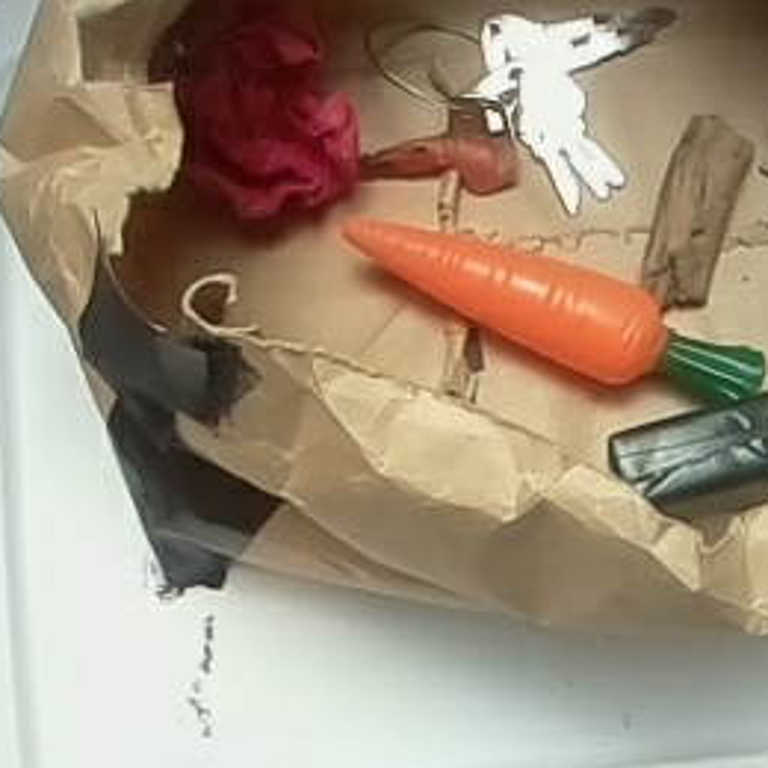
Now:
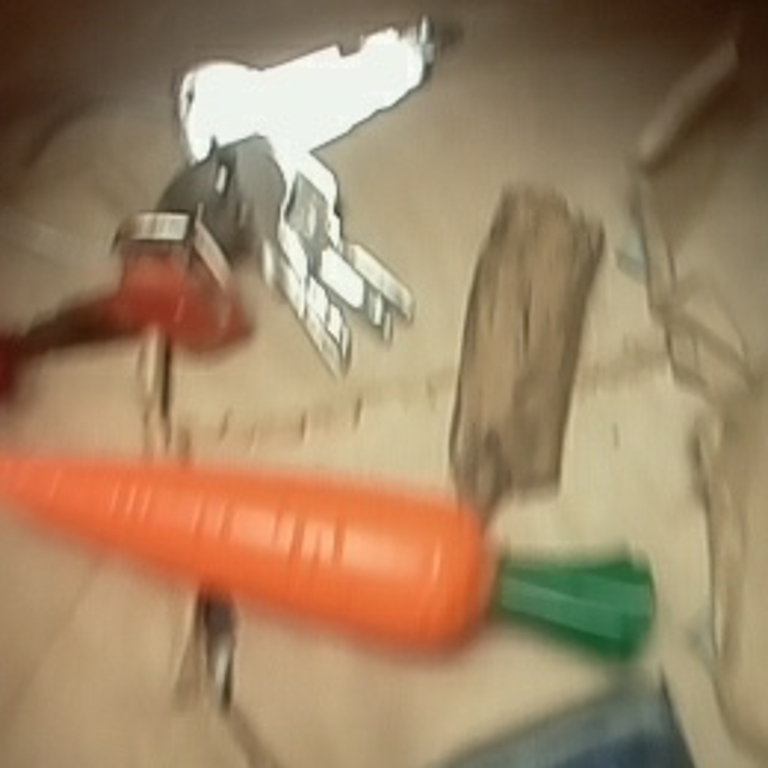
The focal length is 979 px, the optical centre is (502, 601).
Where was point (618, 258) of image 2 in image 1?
[760, 171]
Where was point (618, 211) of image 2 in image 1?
[765, 141]
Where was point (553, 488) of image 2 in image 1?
[702, 304]
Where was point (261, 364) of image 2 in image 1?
[519, 204]
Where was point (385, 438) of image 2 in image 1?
[597, 257]
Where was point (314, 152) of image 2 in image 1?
[571, 74]
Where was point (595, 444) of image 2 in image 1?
[733, 281]
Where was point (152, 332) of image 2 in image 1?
[452, 173]
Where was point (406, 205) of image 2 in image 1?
[628, 116]
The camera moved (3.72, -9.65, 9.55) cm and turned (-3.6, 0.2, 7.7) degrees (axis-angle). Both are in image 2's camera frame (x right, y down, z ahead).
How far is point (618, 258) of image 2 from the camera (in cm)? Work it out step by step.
Same point in image 1: (760, 171)
Lens distortion: too large to triangulate
Estimated depth ≈ 20.3 cm
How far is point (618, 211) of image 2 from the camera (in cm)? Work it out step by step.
Same point in image 1: (765, 141)
Lens distortion: too large to triangulate
Estimated depth ≈ 20.3 cm
